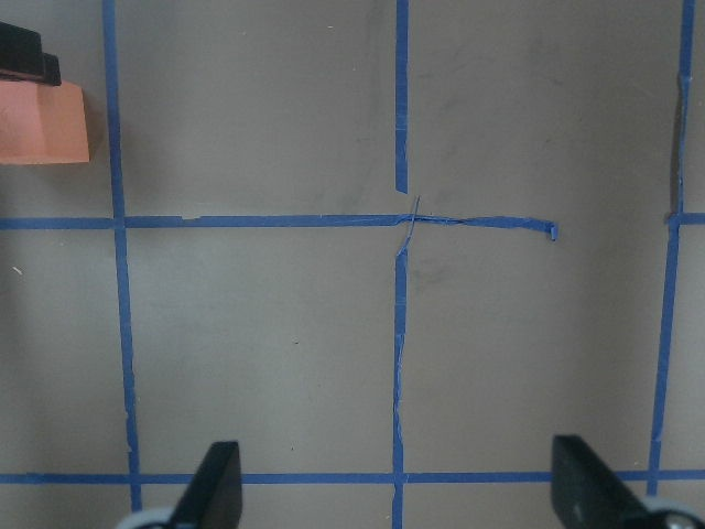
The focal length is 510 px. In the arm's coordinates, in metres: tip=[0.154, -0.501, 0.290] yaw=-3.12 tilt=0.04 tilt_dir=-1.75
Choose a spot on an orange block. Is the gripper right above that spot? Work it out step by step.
Orange block: pixel (42, 118)
Where the gripper would land: (368, 309)
Offset right in the image ~ -0.240 m
Offset up in the image ~ 0.158 m
Image right, in the arm's axes = (cos(yaw), sin(yaw)) = (cos(-3.12), sin(-3.12)) = (-1.000, -0.022)
Image up, in the arm's axes = (-sin(yaw), cos(yaw)) = (0.022, -1.000)
Move = offset right * image right + offset up * image up = -0.240 * (-1.000, -0.022) + 0.158 * (0.022, -1.000) = (0.243, -0.153) m
New position = tip + move = (0.154, -0.501) + (0.243, -0.153) = (0.397, -0.654) m
Length of the move = sqrt(0.243**2 + (-0.153)**2) = 0.287 m
Lined up (within 0.02 m)? 0.287 >= 0.02, so no
